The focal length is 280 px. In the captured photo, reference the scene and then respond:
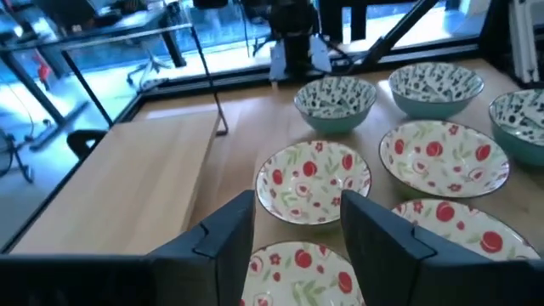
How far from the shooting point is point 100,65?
3.035 m

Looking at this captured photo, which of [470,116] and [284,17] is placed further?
[284,17]

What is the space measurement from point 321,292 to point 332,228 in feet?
0.234

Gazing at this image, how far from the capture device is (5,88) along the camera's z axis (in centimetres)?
273.4

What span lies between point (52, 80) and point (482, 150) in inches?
164.97

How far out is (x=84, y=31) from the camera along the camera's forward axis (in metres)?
1.672

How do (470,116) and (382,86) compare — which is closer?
(470,116)

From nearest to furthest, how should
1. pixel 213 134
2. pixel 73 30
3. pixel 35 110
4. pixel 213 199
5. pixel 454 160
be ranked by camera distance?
1. pixel 454 160
2. pixel 213 199
3. pixel 213 134
4. pixel 73 30
5. pixel 35 110

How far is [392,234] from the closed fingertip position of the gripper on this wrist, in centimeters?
4.5

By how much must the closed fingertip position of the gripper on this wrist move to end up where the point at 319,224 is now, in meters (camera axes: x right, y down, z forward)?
(0.031, 0.045, 0.141)

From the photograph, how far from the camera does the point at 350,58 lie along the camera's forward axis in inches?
21.51

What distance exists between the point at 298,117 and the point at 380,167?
0.565 feet

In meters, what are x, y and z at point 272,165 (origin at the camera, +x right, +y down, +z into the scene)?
(-0.002, 0.012, 0.327)

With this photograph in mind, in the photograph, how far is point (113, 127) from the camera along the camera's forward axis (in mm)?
485

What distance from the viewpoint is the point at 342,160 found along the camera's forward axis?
1.055 ft

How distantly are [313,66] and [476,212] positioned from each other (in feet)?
1.299

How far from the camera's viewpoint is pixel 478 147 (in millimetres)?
297

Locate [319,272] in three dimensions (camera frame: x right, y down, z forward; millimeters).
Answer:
(39, 103, 240)

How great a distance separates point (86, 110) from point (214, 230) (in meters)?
3.184

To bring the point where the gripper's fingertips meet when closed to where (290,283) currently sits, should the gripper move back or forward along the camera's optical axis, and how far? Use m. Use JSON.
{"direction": "forward", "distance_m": 0.141}

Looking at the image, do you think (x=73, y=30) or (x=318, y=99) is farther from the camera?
(x=73, y=30)

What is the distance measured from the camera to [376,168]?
1.168 feet

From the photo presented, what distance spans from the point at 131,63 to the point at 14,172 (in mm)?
1539

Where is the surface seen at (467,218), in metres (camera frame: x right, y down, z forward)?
(0.167, 0.054, 0.235)

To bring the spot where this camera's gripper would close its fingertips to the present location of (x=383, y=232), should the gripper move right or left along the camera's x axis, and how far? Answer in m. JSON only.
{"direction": "right", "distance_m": 0.019}

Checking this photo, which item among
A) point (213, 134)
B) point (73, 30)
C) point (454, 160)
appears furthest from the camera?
point (73, 30)

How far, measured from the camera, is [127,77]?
3.012 metres
